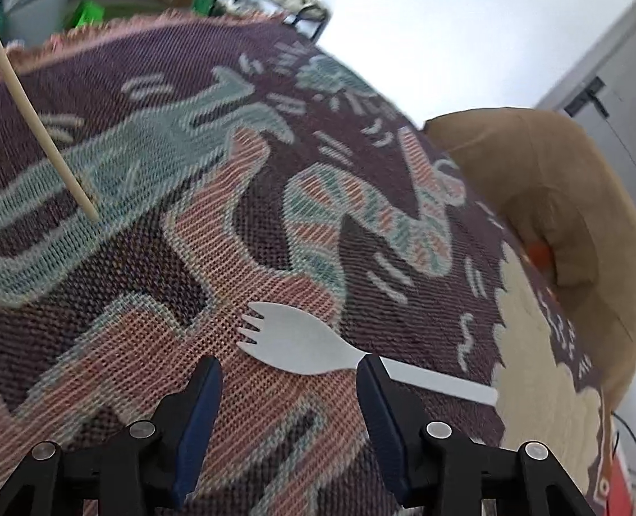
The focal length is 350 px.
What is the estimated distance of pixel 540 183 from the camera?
0.47 m

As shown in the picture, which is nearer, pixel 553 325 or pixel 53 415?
pixel 53 415

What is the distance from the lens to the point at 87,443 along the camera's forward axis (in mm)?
87

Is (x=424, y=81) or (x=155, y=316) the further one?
(x=424, y=81)

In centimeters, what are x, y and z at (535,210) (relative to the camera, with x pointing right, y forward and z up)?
(35.6, 48.0, 8.1)

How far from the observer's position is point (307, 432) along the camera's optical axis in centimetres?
13.0

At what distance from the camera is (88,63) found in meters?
0.18

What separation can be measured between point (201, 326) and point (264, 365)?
3.0 centimetres

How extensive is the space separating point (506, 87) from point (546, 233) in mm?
1060

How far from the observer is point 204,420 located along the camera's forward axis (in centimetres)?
8.7

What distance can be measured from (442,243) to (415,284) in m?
0.06

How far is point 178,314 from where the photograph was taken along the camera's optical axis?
0.13 metres

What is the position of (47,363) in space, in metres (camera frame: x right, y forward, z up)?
(-0.097, 0.093, -0.037)

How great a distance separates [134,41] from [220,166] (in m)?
0.16

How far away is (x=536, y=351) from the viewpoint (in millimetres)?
254

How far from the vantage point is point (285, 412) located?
0.427 ft

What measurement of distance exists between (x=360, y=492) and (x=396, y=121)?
1.073 feet

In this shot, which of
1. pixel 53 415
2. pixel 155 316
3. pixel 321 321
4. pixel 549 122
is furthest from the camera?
pixel 549 122

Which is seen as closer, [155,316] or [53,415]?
[53,415]

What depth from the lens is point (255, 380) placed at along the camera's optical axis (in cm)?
13.1

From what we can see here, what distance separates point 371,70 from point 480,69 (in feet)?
1.77

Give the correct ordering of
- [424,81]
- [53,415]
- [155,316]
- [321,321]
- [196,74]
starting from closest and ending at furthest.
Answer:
[53,415]
[155,316]
[321,321]
[196,74]
[424,81]

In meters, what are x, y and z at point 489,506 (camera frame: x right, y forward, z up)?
(0.109, 0.150, -0.147)
